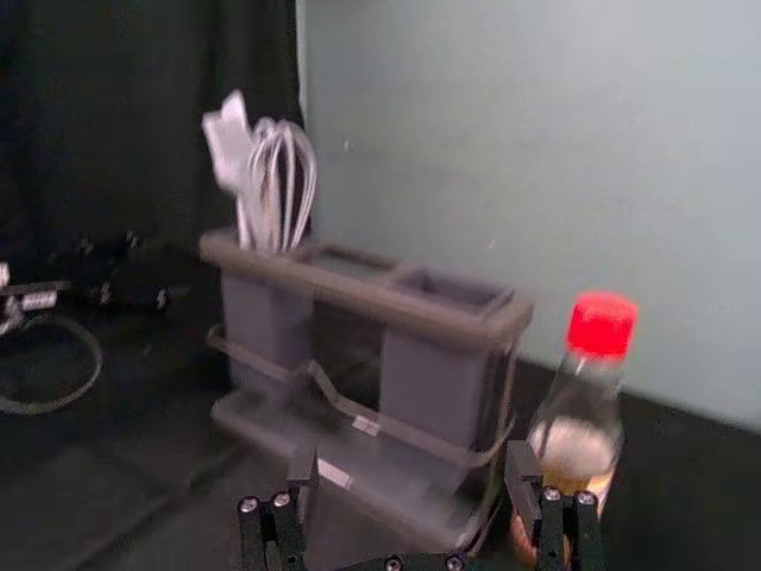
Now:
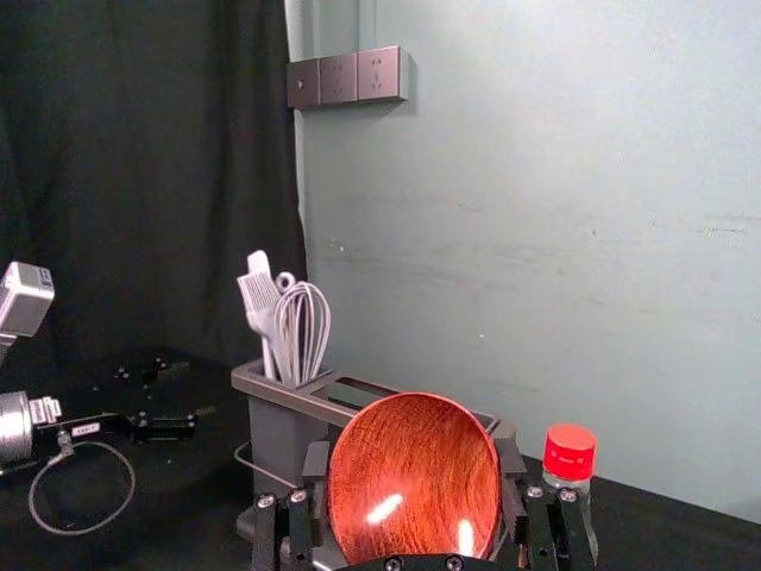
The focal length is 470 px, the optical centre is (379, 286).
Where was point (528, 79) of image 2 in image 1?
out of view
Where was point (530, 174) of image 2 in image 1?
[561, 49]
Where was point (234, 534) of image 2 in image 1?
[210, 420]
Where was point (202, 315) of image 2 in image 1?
[193, 212]
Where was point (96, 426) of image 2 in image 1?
[53, 295]
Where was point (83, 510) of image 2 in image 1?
[49, 393]
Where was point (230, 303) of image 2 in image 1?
[222, 200]
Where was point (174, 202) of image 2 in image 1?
[155, 81]
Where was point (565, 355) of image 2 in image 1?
[582, 261]
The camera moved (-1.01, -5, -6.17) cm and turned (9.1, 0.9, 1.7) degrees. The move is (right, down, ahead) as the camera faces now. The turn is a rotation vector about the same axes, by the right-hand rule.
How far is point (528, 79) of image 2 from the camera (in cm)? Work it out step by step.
Match in image 1: out of view, so can't triangulate
Depth: about 74.6 cm
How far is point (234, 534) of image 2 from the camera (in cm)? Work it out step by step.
Match in image 1: (210, 420)
Lens distortion: small
Without the rotation = (210, 420) rotated by (-9.1, -0.9, -1.7) degrees = (196, 512)
Disparity in x = 196 - 234 = -38 px
Pixels from centre = 196 - 379 = -183 px
Depth = (focal length * move right - pixels from centre * move ahead) / disparity = (470 * (-1.01) - (-183) * (-6.17)) / (-38) = (-474.7 - 1129.11) / (-38) = -1603.81 / (-38) = 42.2 cm
